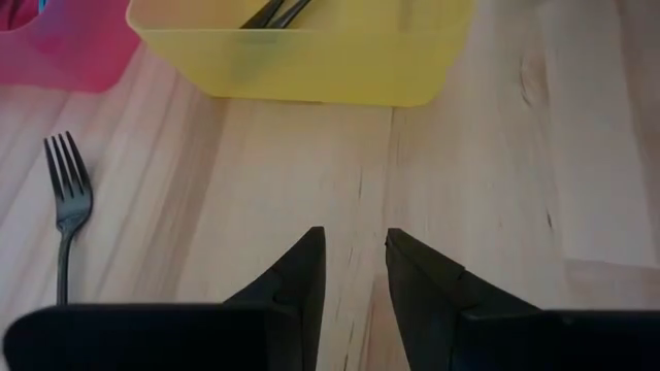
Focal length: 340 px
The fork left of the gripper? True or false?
True.
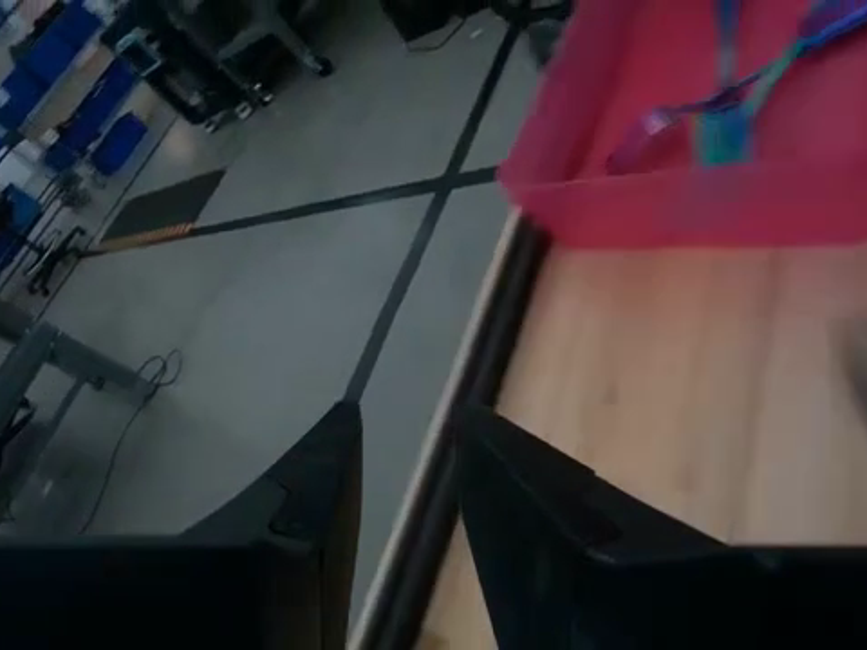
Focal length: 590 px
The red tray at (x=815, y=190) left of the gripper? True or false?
False.
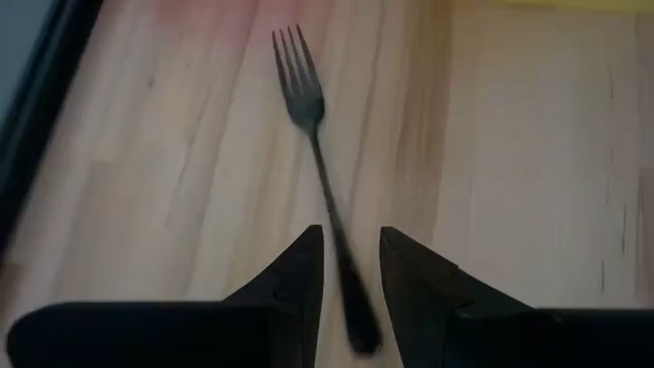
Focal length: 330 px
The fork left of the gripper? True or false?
True.
